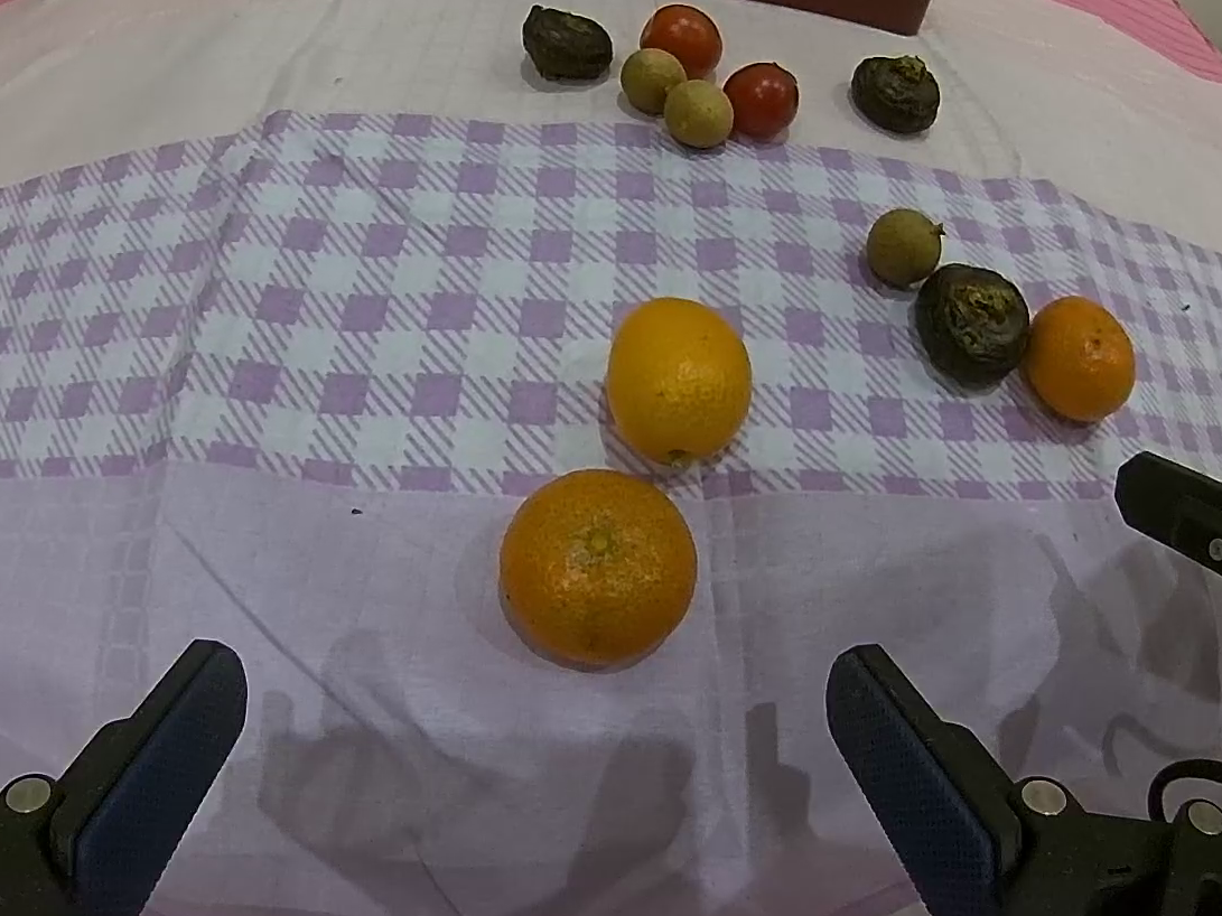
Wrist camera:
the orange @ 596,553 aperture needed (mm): 39
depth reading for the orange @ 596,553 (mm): 128
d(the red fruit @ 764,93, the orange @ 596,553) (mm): 173
